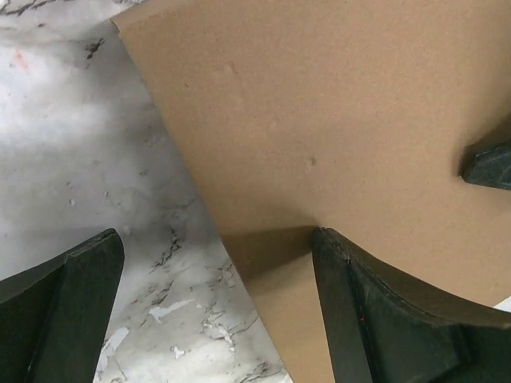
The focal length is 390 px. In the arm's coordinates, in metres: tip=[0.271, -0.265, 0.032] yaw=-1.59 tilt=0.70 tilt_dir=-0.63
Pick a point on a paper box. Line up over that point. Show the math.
Paper box: at (326, 78)
Going straight down, the gripper lands at: (216, 236)
Offset right in the image ≈ 0.031 m
Offset up in the image ≈ 0.059 m
Image right, in the arm's axes = (cos(yaw), sin(yaw)) = (cos(-1.59), sin(-1.59)) = (-0.019, -1.000)
Image up, in the arm's axes = (-sin(yaw), cos(yaw)) = (1.000, -0.019)
Move = offset right × image right + offset up × image up = 0.031 × (-0.019, -1.000) + 0.059 × (1.000, -0.019) = (0.058, -0.032) m
New position = tip + move = (0.271, -0.265) + (0.058, -0.032) = (0.329, -0.297) m
Length of the move = √(0.058² + (-0.032)²) = 0.066 m
Already lined up (within 0.02 m)? 0.066 ≥ 0.02, so no
